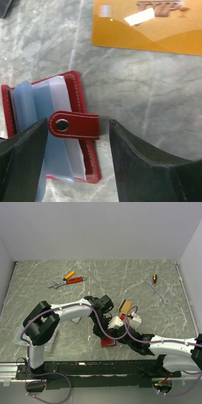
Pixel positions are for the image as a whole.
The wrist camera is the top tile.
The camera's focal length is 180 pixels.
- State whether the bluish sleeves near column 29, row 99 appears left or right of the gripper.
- left
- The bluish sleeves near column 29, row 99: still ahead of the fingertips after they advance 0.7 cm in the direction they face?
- yep
